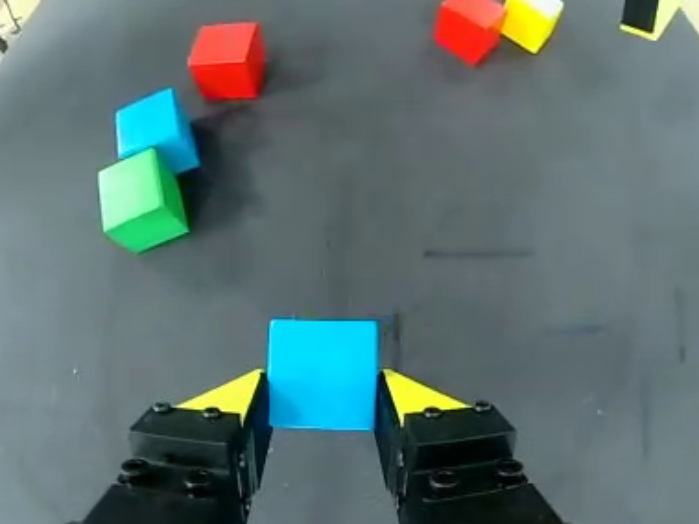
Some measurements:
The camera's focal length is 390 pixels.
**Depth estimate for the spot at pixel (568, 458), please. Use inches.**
5 inches.

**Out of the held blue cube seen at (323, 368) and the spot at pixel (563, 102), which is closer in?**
The held blue cube seen at (323, 368).

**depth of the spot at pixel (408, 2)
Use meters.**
0.21 meters.

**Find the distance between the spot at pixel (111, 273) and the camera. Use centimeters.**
16 centimeters.

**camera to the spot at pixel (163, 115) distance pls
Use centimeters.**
15 centimeters.

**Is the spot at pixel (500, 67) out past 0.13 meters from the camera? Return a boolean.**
True

